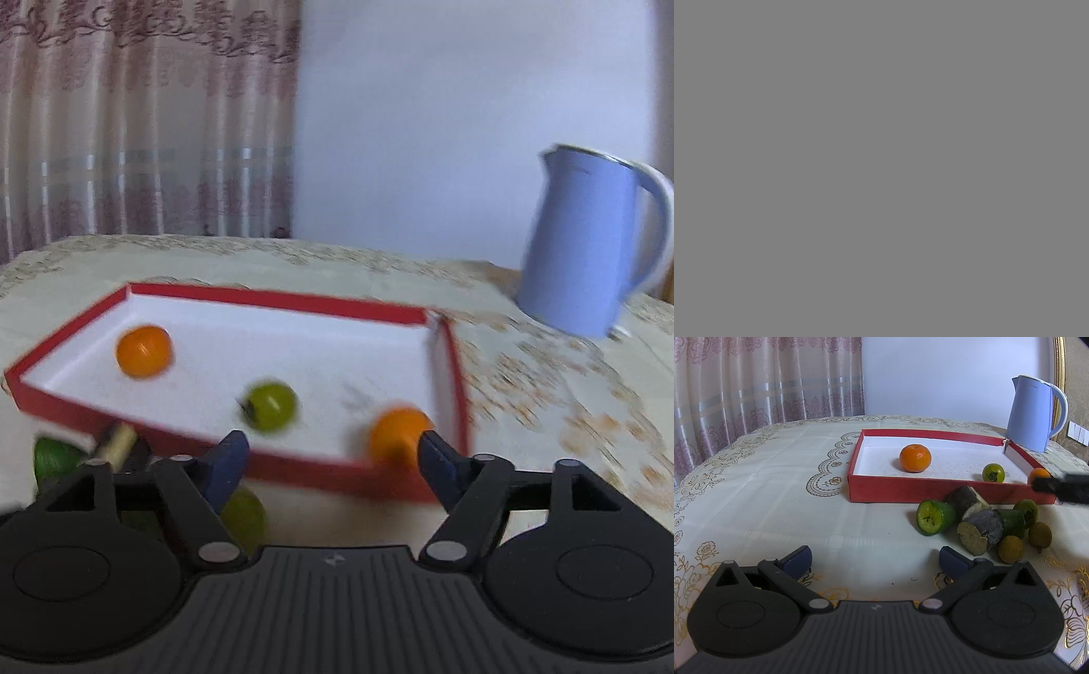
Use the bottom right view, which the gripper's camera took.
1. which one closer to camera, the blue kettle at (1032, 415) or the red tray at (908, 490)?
The red tray is closer to the camera.
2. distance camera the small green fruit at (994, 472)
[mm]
Roughly 224 millimetres.
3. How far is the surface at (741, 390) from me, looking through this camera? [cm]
58.1 centimetres or so.
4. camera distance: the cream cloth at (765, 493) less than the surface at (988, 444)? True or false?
True
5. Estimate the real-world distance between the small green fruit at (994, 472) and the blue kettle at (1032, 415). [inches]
They're about 15.8 inches apart.
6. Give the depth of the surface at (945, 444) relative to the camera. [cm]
It's about 34.6 centimetres away.
